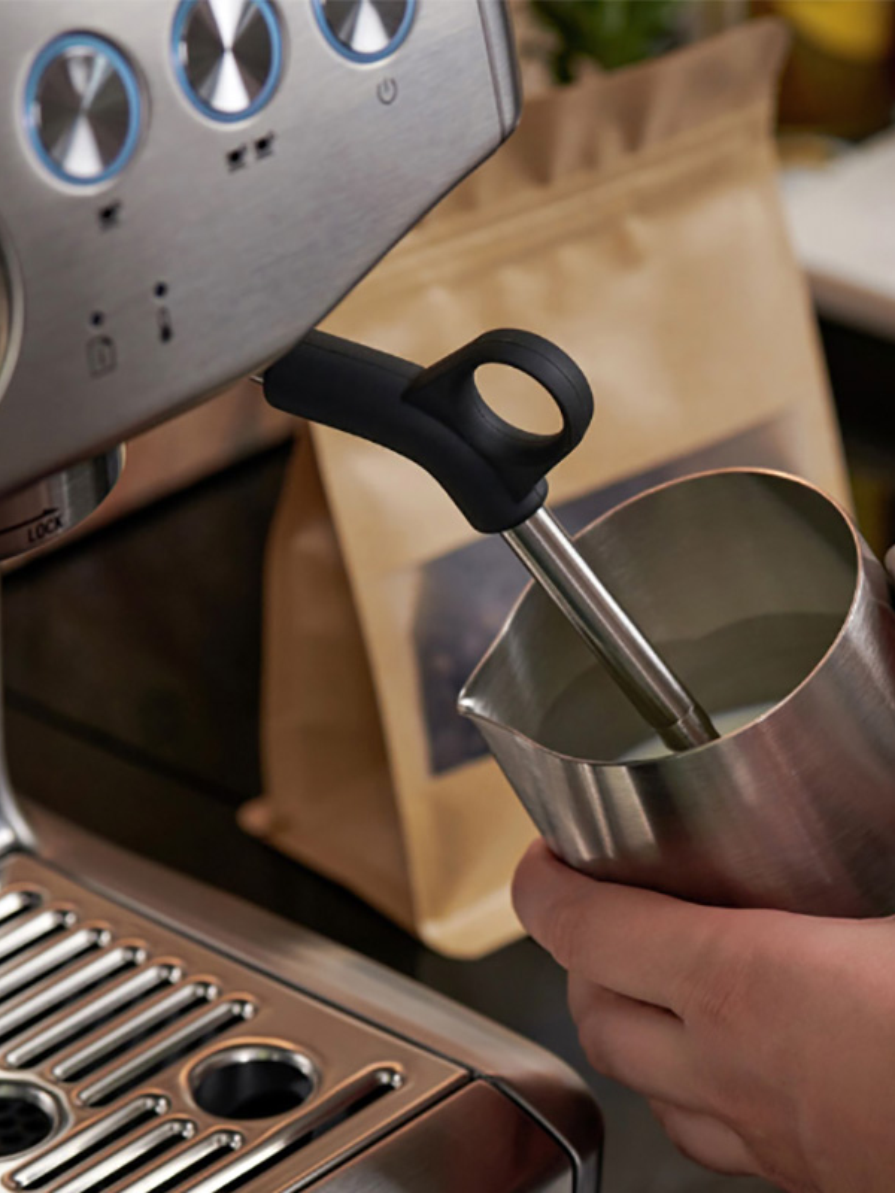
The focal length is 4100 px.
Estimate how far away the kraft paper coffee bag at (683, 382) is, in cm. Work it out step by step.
Edge pixels: (772, 105), (237, 817)
Actual size ≈ 22.6 cm
Size in the image = √((772 − 237)² + (817 − 105)²) = 891 px
Depth = focal length × actual size / size in the image = 4100 × 22.6 / 891 = 104.0 cm
